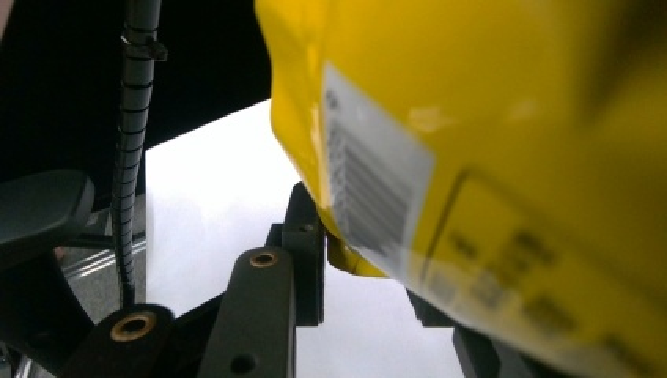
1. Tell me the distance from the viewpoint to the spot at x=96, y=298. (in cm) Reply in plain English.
Around 109.1 cm.
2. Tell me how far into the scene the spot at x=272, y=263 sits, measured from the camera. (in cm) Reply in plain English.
Maybe 7.5 cm.
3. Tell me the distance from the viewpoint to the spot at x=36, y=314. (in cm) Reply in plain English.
About 28.3 cm.
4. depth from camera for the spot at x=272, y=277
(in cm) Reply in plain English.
Approximately 7.0 cm.
